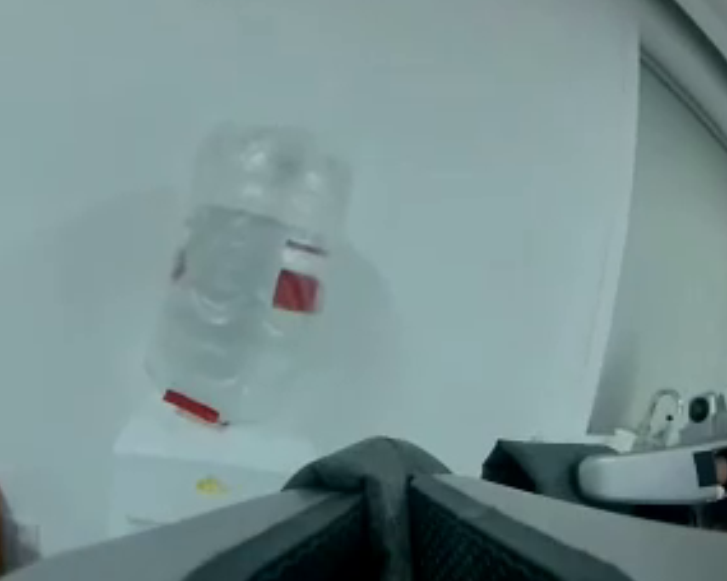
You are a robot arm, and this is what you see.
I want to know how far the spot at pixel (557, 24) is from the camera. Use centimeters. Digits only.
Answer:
104.9
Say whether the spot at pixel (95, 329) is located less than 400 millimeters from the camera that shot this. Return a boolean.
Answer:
false
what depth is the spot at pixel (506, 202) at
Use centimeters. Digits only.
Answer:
100.2
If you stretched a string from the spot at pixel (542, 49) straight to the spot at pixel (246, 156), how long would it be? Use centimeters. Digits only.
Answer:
105.7
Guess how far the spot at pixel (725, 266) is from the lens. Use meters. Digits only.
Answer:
1.753
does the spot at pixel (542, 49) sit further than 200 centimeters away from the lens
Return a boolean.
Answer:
false
